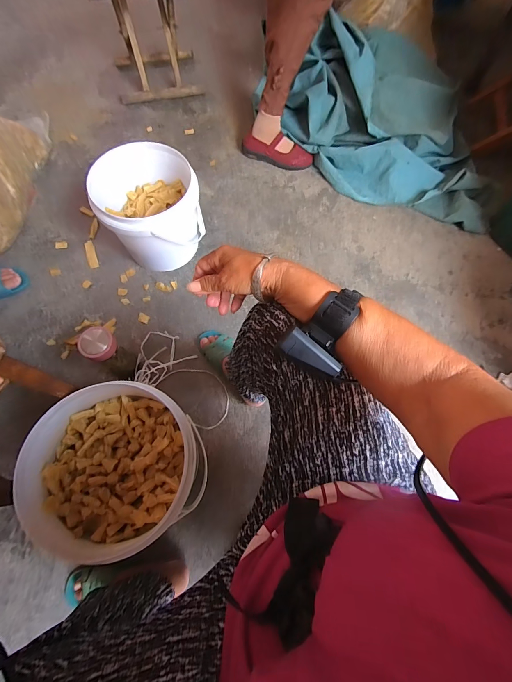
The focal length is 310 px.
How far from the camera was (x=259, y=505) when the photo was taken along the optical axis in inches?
15.43

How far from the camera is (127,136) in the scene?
3.517ft

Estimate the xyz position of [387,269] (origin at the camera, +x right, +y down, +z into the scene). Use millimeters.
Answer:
(395, -216, 933)

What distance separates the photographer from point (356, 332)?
0.31m

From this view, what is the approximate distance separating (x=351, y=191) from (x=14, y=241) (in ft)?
3.37

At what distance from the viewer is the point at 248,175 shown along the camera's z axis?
3.431 feet

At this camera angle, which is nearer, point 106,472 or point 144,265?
point 106,472

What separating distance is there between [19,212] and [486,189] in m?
1.43

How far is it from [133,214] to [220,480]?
2.338 ft

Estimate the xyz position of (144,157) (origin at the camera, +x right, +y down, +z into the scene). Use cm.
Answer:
(-28.7, -47.4, 80.1)

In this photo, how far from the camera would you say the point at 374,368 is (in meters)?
0.30

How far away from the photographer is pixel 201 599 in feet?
1.15

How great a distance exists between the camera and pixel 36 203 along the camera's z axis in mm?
942

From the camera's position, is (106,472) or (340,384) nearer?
(340,384)

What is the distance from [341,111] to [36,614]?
1468 mm

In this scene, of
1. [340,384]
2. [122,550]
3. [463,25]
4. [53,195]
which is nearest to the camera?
[340,384]

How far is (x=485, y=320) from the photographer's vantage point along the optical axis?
889 mm

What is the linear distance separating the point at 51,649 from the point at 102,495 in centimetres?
20.5

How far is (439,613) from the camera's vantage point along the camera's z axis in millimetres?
168

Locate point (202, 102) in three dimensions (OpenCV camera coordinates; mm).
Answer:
(-197, -883, 1151)

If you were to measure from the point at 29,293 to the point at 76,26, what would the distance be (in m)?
1.22

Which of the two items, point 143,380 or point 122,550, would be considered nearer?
point 122,550

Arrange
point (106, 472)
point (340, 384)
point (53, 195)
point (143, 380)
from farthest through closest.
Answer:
point (53, 195)
point (143, 380)
point (106, 472)
point (340, 384)
